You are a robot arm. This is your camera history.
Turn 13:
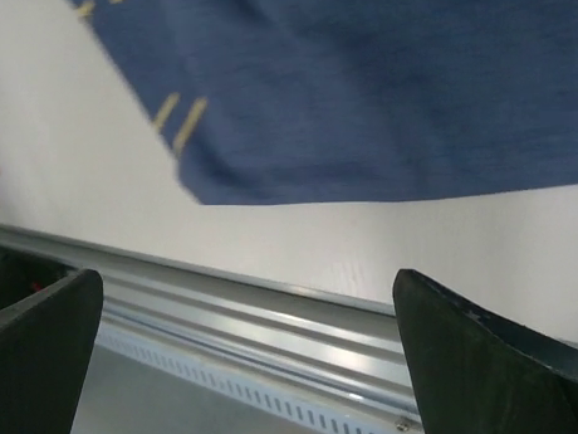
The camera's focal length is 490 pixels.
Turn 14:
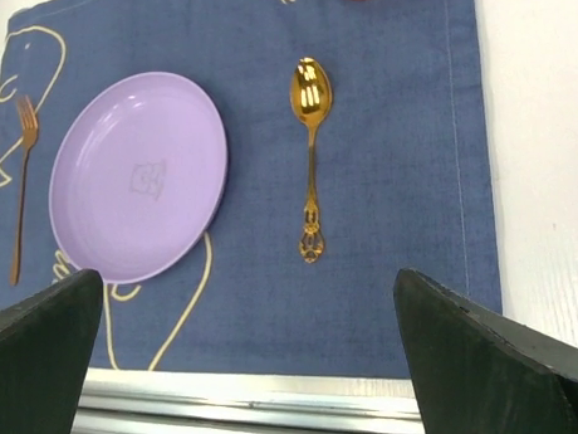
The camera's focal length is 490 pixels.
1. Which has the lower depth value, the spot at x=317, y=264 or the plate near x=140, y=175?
spot at x=317, y=264
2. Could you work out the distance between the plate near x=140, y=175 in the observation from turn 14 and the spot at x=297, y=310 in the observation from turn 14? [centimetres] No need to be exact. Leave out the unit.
20
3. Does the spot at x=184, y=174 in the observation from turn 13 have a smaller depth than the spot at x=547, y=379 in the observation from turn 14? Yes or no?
No
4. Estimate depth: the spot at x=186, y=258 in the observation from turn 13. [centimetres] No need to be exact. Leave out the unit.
40
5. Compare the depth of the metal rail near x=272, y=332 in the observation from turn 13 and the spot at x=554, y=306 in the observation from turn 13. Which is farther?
metal rail near x=272, y=332 in the observation from turn 13
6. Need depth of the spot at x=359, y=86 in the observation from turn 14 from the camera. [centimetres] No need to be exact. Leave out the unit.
40
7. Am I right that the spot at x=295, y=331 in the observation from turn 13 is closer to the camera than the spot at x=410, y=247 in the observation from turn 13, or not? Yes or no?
No
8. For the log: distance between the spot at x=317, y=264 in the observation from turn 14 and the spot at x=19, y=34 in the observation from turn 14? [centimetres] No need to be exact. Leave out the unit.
49
